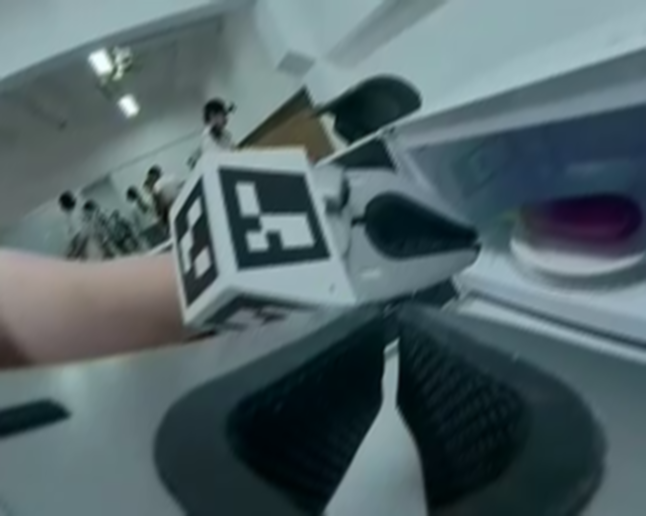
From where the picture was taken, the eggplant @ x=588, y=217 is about 30 cm away.
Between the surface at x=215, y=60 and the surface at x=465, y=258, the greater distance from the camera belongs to the surface at x=215, y=60.
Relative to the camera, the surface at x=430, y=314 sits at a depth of 11 cm.
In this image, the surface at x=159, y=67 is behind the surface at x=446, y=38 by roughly 287 cm.
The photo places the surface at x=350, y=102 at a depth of 81 cm.
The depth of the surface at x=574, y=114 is 18 cm.
